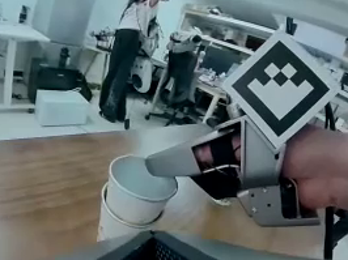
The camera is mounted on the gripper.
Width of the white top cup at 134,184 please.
6.0 centimeters
